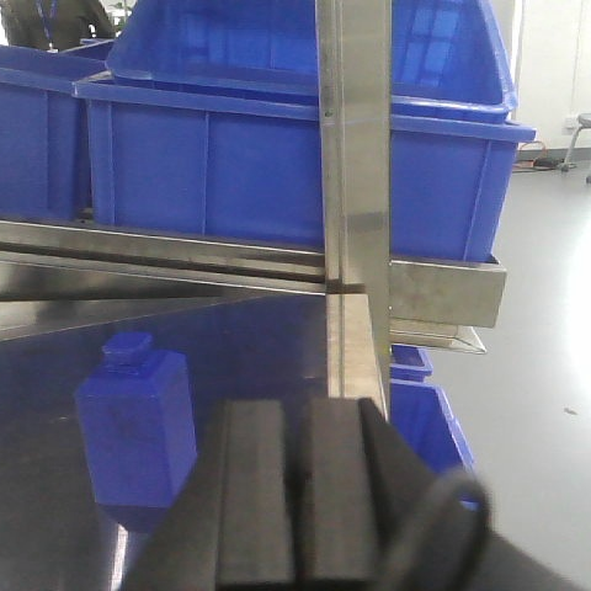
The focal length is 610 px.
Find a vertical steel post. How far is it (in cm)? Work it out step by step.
Location: (350, 186)
Opposite edges: (324, 207), (389, 207)
Apparent size = 389 - 324 = 65 px
Physical size: about 6.1 cm
Distance = focal length * physical size / apparent size = 610 * 6.1 / 65 = 57.2 cm
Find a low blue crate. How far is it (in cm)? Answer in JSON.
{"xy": [425, 418], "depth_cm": 115.3}
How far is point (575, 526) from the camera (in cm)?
134.8
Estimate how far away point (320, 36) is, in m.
0.530
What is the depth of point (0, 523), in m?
0.313
